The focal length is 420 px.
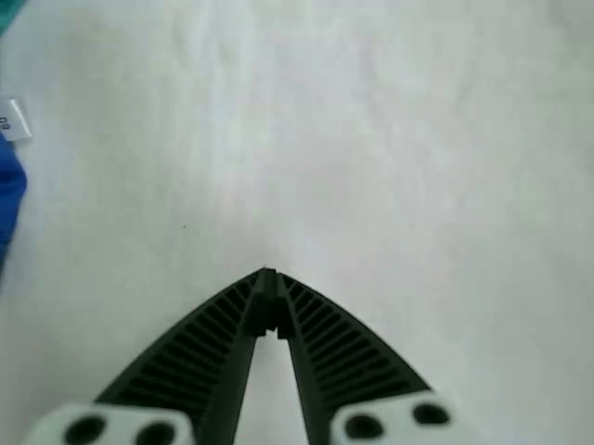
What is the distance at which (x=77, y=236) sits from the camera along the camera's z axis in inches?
5.86

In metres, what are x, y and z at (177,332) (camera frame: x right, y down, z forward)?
(-0.028, 0.026, 0.098)

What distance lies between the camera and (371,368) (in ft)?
0.290

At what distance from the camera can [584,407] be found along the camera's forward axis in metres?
0.125

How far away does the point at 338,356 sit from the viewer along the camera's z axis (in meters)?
0.092

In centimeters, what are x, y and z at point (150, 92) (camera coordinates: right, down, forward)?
(-5.0, -4.5, 14.5)

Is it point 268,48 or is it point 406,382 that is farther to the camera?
point 268,48

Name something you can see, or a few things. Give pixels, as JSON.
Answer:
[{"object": "blue shirt", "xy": [7, 205]}]

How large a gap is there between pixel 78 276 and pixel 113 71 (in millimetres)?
73

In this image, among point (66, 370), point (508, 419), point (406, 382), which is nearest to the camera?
point (406, 382)

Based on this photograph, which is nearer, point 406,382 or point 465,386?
point 406,382

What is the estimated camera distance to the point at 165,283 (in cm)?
14.3

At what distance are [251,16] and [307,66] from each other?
2.6 centimetres

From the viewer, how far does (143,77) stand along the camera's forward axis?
146 mm

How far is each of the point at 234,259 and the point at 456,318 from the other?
2.88 inches

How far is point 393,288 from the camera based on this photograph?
5.23 inches

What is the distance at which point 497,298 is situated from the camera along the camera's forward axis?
0.129m

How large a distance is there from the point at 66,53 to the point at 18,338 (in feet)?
0.342
